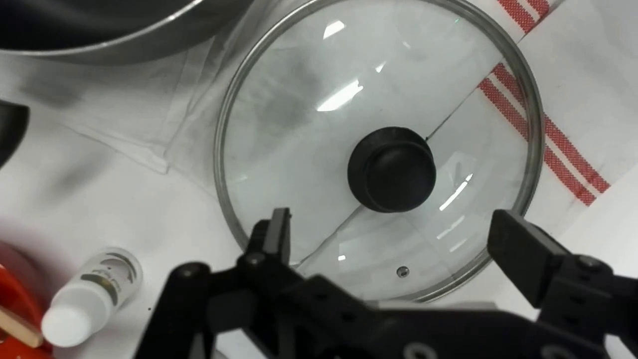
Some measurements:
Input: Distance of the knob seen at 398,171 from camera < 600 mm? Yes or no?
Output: yes
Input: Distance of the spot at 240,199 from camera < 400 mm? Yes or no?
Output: yes
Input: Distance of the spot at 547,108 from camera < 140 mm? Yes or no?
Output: no
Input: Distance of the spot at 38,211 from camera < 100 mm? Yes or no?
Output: no
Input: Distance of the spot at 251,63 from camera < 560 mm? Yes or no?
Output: yes
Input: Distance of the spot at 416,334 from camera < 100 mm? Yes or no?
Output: yes
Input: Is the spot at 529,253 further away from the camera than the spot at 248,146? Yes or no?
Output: no
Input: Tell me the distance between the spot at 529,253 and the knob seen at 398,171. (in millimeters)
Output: ~110 mm
